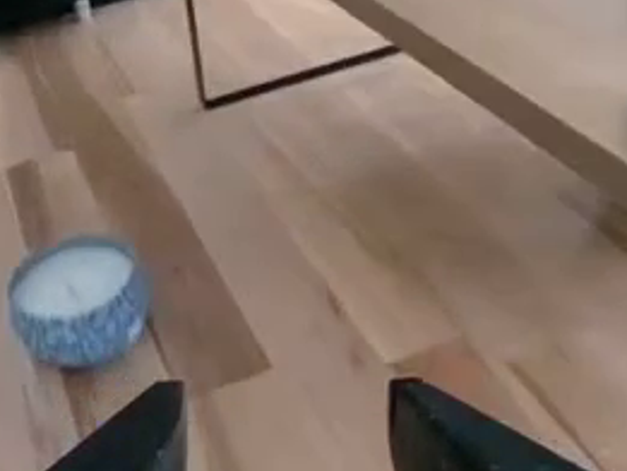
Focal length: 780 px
The point at (452, 438) lies at roughly 8.6 cm from the camera.
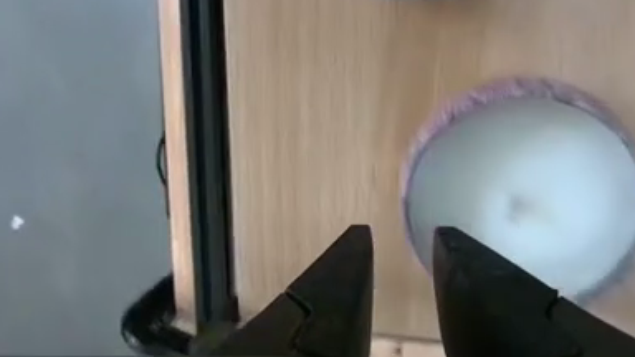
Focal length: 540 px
The point at (447, 169) lies at roughly 13.2 cm from the camera.
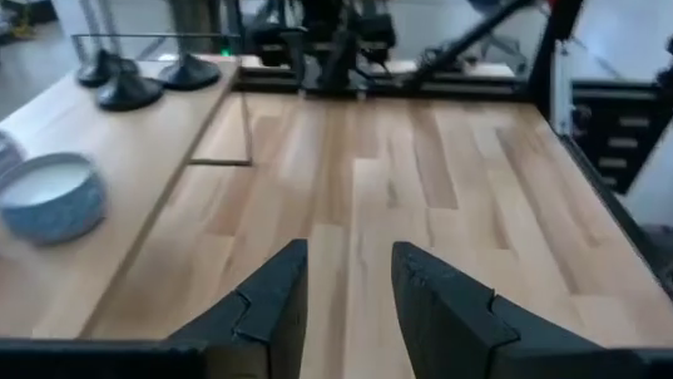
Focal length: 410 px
The point at (310, 360) lies at roughly 35.3 cm from the camera.
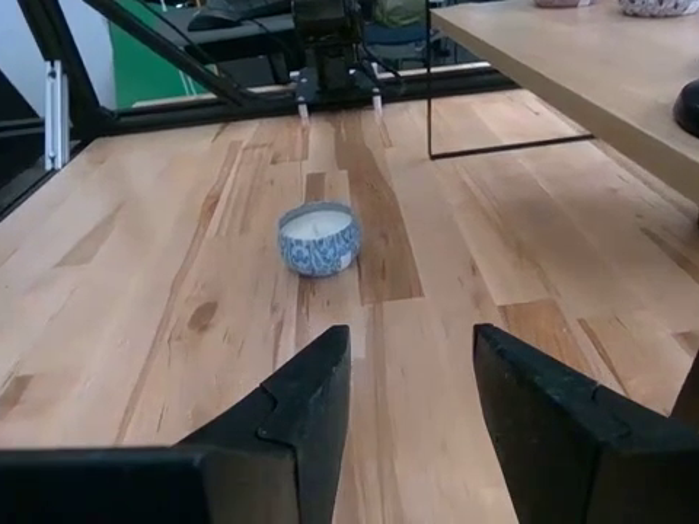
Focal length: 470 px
The point at (96, 172) lies at roughly 59.4 cm from the camera.
